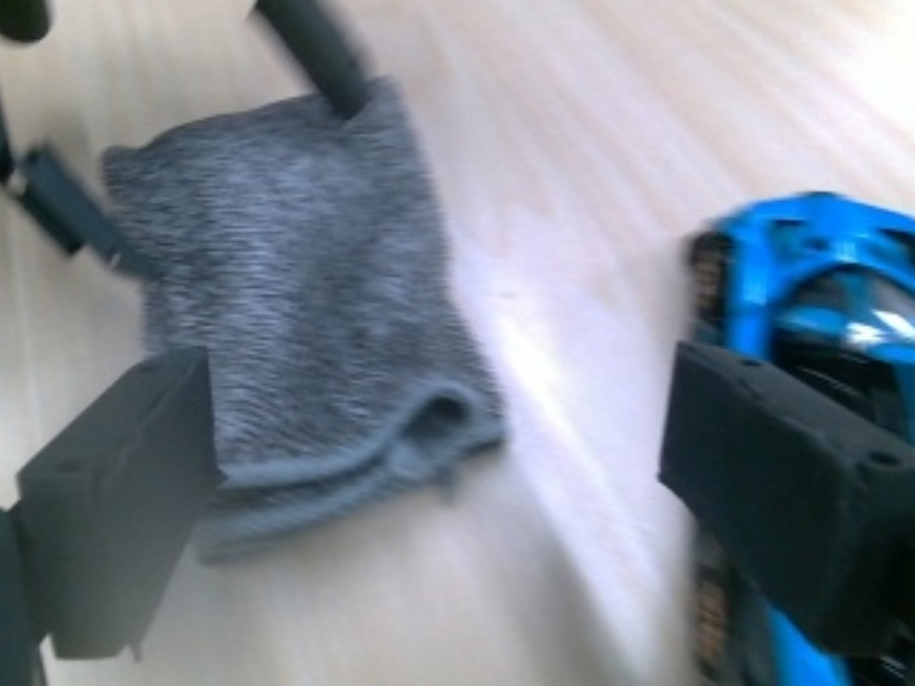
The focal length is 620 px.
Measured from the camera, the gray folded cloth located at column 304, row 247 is 185 millimetres away.
